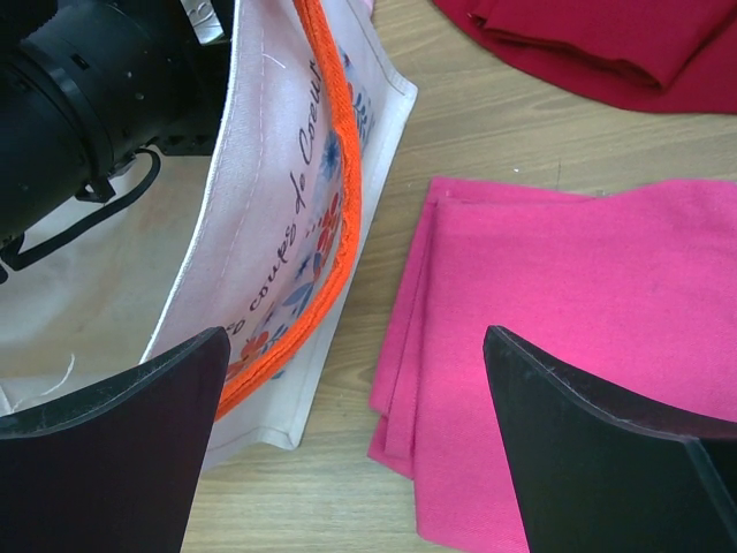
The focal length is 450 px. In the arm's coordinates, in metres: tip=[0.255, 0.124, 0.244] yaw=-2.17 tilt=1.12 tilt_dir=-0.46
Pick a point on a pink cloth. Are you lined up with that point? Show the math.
Pink cloth: pixel (587, 277)
Spot straight below the gripper: (438, 361)
Gap right in the image: about 0.108 m
Gap up in the image: about 0.058 m
Image right, in the arm's axes = (cos(yaw), sin(yaw)) = (cos(-2.17), sin(-2.17)) = (-0.564, -0.826)
Image up, in the arm's axes = (-sin(yaw), cos(yaw)) = (0.826, -0.564)
Move = gap right * image right + gap up * image up = 0.108 * (-0.564, -0.826) + 0.058 * (0.826, -0.564) = (-0.013, -0.122) m
New position = tip + move = (0.255, 0.124) + (-0.013, -0.122) = (0.242, 0.002) m
Distance to move = sqrt((-0.013)^2 + (-0.122)^2) = 0.123 m
Lined up (within 0.02 m)? 0.123 >= 0.02, so no
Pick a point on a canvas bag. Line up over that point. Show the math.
Canvas bag: pixel (270, 236)
Spot straight below the gripper: (438, 361)
Gap right in the image: about -0.051 m
Gap up in the image: about 0.051 m
Image right, in the arm's axes = (cos(yaw), sin(yaw)) = (cos(-2.17), sin(-2.17)) = (-0.564, -0.826)
Image up, in the arm's axes = (-sin(yaw), cos(yaw)) = (0.826, -0.564)
Move = gap right * image right + gap up * image up = -0.051 * (-0.564, -0.826) + 0.051 * (0.826, -0.564) = (0.071, 0.013) m
New position = tip + move = (0.255, 0.124) + (0.071, 0.013) = (0.326, 0.137) m
Distance to move = sqrt(0.071^2 + 0.013^2) = 0.072 m
Lined up before moving (within 0.02 m)? 0.072 >= 0.02, so no
